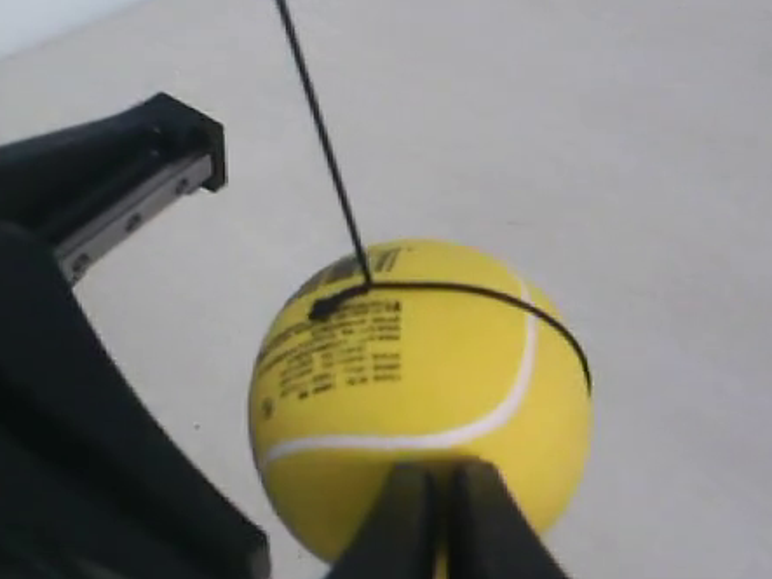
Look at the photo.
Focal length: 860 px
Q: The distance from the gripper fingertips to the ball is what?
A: Approx. 2.2 cm
